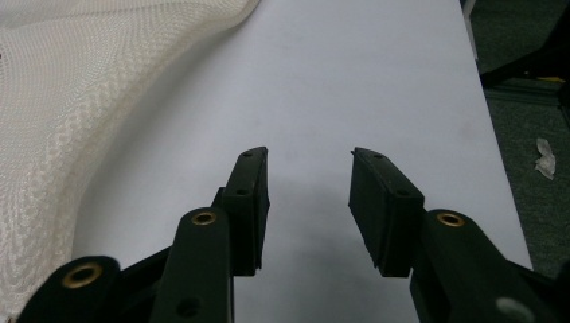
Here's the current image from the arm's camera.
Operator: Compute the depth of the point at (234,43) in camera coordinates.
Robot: approx. 21.9 centimetres
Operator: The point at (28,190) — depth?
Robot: approx. 10.6 centimetres
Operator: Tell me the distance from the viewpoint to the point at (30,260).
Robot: approx. 10.1 centimetres
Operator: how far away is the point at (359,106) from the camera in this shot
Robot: approx. 16.8 centimetres
